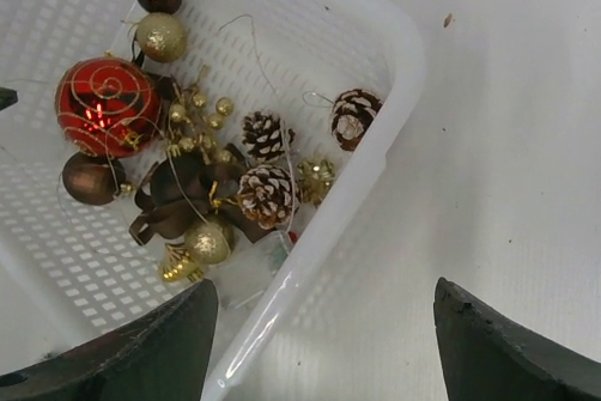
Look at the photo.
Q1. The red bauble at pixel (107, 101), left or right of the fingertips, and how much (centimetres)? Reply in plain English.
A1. Taken left-right from the claw, the red bauble at pixel (107, 101) is located 15.9 centimetres left.

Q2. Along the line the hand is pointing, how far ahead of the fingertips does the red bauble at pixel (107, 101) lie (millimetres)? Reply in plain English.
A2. For the fingertips to be even with the red bauble at pixel (107, 101), the arm must advance 202 millimetres.

